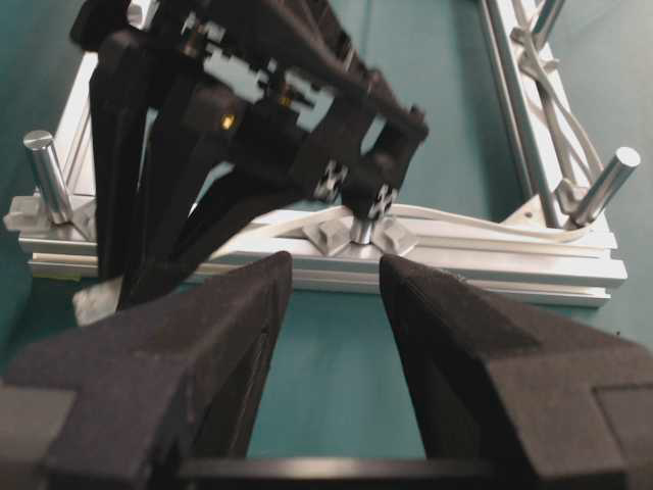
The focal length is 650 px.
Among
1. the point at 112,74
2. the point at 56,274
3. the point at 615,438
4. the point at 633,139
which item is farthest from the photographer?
the point at 633,139

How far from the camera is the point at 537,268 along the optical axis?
1.059 feet

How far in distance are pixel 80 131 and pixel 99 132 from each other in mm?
167

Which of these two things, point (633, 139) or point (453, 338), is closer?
point (453, 338)

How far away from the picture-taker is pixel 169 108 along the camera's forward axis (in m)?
0.182

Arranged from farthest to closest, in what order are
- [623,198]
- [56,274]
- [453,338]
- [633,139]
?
[633,139] → [623,198] → [56,274] → [453,338]

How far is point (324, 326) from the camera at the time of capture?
1.058ft

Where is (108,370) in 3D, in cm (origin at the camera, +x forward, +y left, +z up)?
(7.0, 2.2, -1.4)

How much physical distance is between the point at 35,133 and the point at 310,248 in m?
0.134

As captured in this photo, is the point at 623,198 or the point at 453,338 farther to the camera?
the point at 623,198

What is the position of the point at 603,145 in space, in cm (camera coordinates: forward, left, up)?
(42.9, -19.1, 6.3)

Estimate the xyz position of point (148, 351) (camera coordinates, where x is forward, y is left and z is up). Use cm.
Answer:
(7.5, 1.9, -1.3)

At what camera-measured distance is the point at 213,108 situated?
6.99 inches

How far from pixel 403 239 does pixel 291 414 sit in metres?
0.100

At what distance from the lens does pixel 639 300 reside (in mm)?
353

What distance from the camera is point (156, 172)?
0.189 meters

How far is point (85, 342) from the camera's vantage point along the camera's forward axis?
7.8cm

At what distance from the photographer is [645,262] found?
370 mm

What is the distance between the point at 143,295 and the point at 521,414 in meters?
0.164

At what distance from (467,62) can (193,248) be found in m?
0.324

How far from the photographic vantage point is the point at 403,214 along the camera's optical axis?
1.084 ft

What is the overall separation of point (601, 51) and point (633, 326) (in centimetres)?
24.8

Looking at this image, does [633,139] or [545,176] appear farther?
[633,139]
